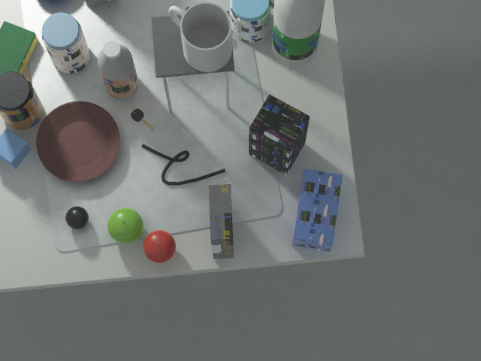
- the spot at column 459, row 168 range from camera: 3.31 m
- the box at column 278, row 134 range from camera: 2.18 m
- the mug at column 204, row 33 range from camera: 2.15 m
- the plate at column 78, row 141 range from camera: 2.36 m
